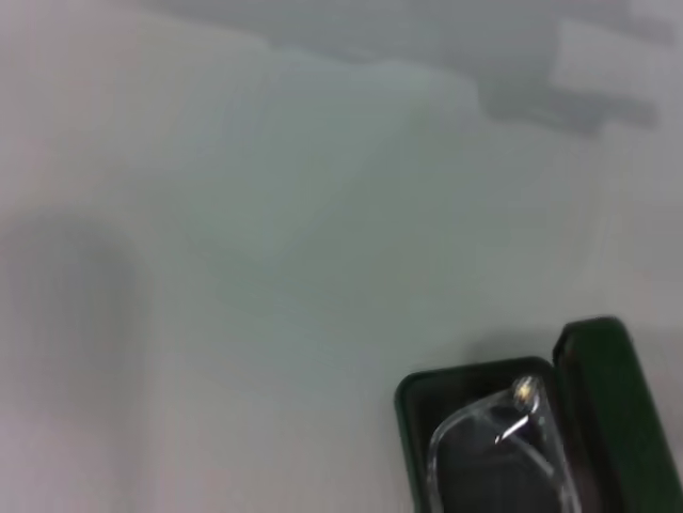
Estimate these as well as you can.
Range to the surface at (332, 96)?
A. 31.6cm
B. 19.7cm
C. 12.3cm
A
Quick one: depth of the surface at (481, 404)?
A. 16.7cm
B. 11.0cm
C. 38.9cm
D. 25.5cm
D
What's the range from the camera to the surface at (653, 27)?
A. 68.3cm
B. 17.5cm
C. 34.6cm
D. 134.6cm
C
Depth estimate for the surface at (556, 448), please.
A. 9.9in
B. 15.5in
A
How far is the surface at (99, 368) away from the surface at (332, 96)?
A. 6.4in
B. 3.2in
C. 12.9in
A
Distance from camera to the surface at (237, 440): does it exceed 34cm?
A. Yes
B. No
B
